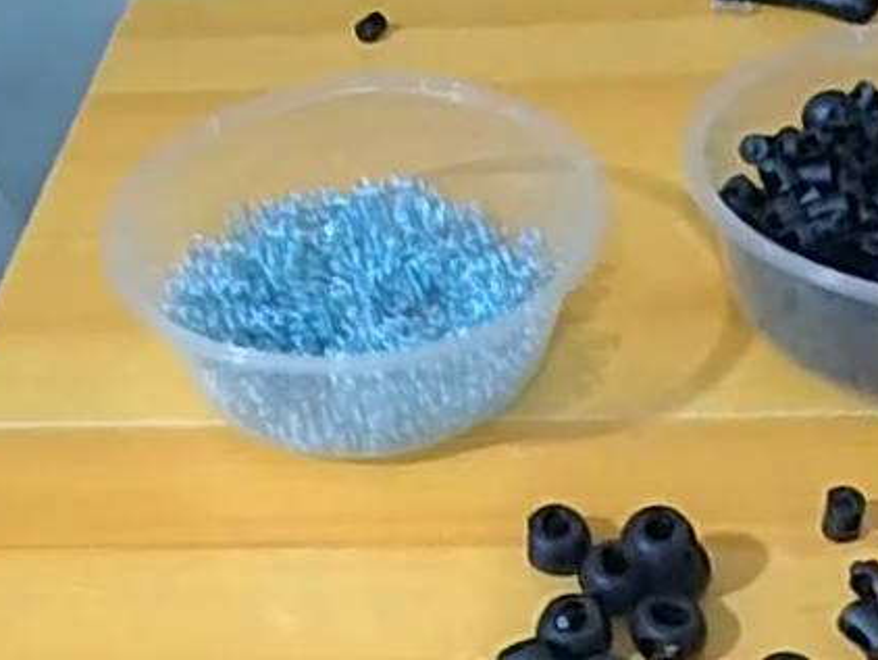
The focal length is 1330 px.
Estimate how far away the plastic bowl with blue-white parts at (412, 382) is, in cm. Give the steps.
Edges: (103, 227), (607, 227)
Physical size ≈ 15.6 cm
Size in the image = 607 - 103 = 504 px
Depth = focal length × physical size / size in the image = 1330 × 15.6 / 504 = 41.2 cm
